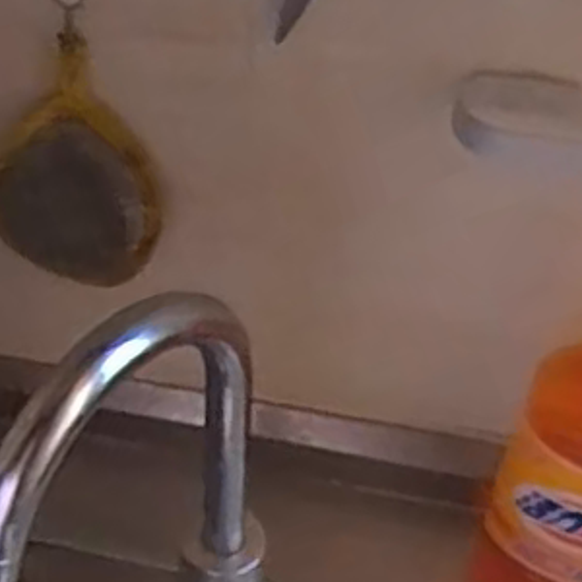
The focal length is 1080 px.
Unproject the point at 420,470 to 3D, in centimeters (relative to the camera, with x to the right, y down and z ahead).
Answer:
(8.8, 12.4, 75.4)

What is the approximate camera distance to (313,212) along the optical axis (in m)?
0.637

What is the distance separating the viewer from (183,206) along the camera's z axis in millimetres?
645

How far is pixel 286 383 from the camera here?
718mm

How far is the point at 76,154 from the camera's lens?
585mm

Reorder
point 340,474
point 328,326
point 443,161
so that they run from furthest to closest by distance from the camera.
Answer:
point 340,474
point 328,326
point 443,161

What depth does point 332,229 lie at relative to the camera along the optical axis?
0.640 metres

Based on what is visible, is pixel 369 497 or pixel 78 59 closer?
pixel 78 59

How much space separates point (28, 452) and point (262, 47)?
0.880 ft

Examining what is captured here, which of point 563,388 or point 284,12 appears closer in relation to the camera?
point 284,12

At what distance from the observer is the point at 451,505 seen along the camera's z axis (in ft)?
2.477

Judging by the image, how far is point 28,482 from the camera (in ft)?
1.326

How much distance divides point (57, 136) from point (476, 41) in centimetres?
22.8

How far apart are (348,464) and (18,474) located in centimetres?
37.8

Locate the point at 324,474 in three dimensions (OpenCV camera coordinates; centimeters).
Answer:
(2.3, 12.6, 74.8)

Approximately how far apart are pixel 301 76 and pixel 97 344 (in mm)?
229

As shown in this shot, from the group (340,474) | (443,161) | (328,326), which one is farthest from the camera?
(340,474)

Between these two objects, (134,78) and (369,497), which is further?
(369,497)

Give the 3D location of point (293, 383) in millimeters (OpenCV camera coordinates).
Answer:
(2, 61, 719)

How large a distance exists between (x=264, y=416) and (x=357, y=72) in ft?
0.859

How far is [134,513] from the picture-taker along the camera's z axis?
0.723 metres

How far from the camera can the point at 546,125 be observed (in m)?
0.575

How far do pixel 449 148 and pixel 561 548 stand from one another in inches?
9.48
